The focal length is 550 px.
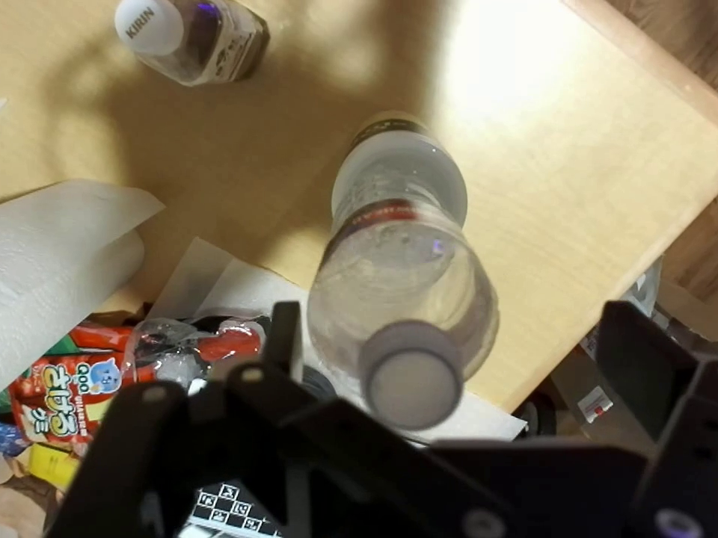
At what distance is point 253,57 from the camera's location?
1.528ft

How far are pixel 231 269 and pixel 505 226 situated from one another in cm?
28.1

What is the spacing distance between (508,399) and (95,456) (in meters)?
0.59

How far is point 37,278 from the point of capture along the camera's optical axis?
0.35 meters

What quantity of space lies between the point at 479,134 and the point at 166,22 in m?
0.31

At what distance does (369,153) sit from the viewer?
328mm

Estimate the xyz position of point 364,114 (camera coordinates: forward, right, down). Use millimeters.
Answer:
(520, 5, -146)

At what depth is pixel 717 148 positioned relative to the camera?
0.53 m

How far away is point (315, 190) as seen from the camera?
54.6 centimetres

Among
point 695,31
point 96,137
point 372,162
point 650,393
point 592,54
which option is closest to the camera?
point 650,393

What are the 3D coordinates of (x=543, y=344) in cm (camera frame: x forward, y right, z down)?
(60.4, 20.2, 8.3)

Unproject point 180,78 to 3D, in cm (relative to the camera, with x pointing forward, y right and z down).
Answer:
(35.2, -11.5, -12.3)

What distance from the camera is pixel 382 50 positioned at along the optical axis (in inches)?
19.68

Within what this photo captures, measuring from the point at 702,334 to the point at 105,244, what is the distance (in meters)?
1.07

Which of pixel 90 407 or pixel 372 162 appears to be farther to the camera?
pixel 90 407

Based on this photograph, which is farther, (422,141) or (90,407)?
(90,407)

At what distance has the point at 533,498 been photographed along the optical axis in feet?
0.28

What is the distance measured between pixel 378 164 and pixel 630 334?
20.6 cm

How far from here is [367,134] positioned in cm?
39.6

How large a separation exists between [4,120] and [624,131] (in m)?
0.59

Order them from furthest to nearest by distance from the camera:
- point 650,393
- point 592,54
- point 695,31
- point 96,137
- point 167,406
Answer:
point 695,31, point 96,137, point 592,54, point 650,393, point 167,406

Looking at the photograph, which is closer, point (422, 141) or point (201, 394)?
point (201, 394)

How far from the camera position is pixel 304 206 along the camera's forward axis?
1.811ft
